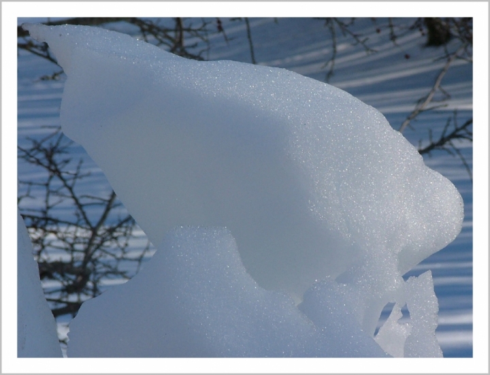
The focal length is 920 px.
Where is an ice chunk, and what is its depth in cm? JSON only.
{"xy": [258, 181], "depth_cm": 100.0}
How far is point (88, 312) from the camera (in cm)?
97.5
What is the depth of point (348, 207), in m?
1.007
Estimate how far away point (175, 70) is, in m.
1.016
